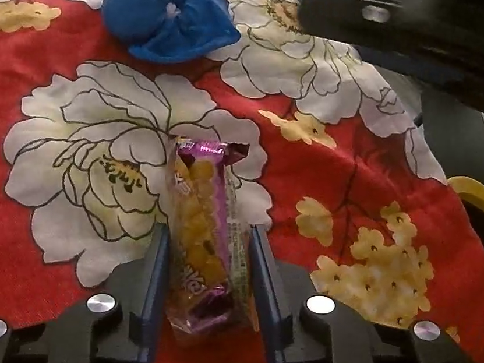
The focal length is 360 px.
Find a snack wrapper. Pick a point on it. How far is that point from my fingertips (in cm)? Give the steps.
Where the fingertips would meet: pixel (210, 241), depth ≈ 13.1 cm
Snack wrapper: pixel (208, 298), depth ≈ 10.3 cm
Forward = object depth − fingertip depth = 10.3 − 13.1 = -2.8 cm
Right of the fingertips ≈ -0.1 cm
Down from the fingertips ≈ 1.1 cm
Straight-line distance = √(forward² + right² + down²) = √((-2.8)² + (-0.1)² + 1.1²) = 3.0 cm
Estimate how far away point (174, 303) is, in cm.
10.5
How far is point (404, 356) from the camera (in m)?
0.061
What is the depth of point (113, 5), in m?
0.163
